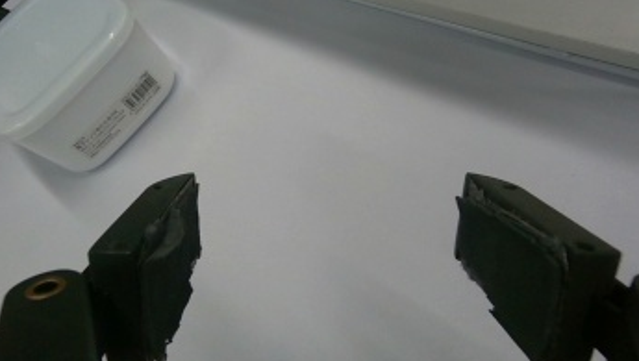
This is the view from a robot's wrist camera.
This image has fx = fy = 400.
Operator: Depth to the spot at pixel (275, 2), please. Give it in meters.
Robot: 0.295
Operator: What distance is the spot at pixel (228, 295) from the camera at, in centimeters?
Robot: 20.6
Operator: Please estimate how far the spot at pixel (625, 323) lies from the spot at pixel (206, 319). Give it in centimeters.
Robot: 18.0
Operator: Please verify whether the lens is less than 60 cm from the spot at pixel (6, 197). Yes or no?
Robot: yes
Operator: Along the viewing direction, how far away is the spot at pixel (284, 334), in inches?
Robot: 7.5
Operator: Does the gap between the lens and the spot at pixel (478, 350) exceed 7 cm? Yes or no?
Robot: yes
